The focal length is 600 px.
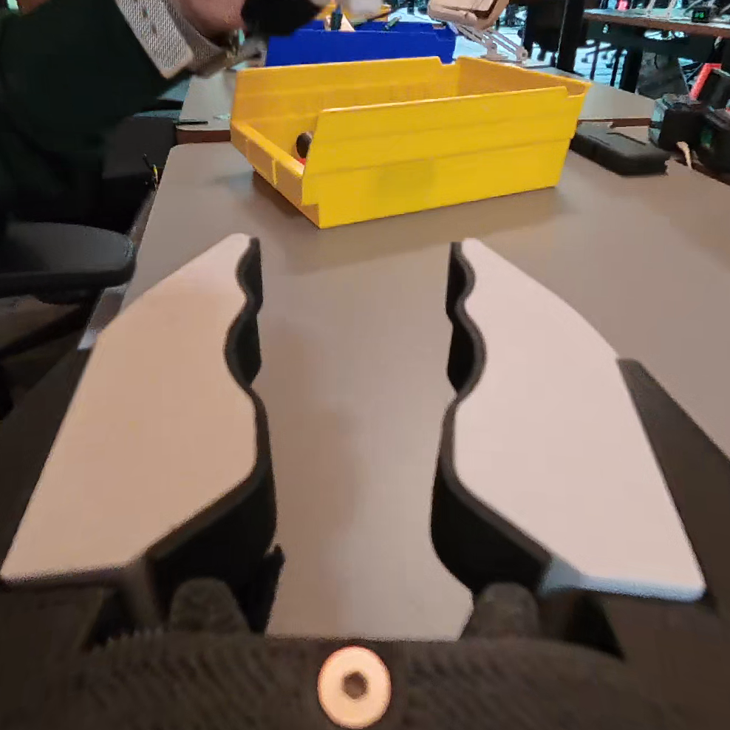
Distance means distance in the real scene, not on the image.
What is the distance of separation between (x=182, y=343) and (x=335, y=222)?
16.35 inches

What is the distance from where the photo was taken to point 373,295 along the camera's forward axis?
405 millimetres

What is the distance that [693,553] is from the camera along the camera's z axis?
70 millimetres

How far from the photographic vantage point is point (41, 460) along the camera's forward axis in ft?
0.25

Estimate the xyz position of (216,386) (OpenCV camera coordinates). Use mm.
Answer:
(-22, 2, 88)

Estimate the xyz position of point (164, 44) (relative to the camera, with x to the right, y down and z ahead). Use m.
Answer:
(-0.103, -0.163, 0.278)

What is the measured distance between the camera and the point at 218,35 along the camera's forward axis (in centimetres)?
28.4

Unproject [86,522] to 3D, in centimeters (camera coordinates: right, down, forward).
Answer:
(-3.2, 1.7, 7.1)

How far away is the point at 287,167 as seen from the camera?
0.47 m

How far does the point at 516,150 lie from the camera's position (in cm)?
53.1

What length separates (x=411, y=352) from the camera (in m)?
0.35

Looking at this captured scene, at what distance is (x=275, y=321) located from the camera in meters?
0.38

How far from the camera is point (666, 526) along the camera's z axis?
0.239 feet
